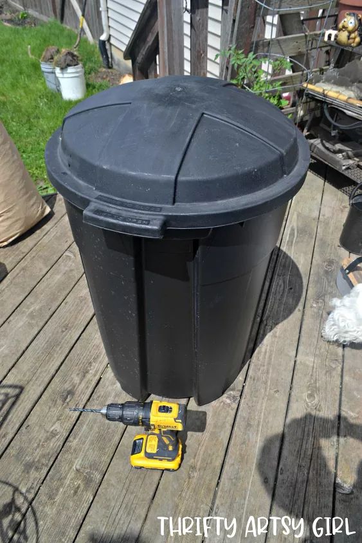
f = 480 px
Operator: Would the cordless drill @ (158, 429) make it through a 0.089 meters-wide passage? Write 1 for yes and 0 for no.
Robot: 0
Operator: So how long's the trash can lid @ (176, 157), in m?
Robot: 0.60
Operator: I'm about to grab the drill bit @ (85, 410). How wide is it, in m?
Robot: 0.01
Operator: The length of the cordless drill @ (158, 429) is what, in m?
Robot: 0.33
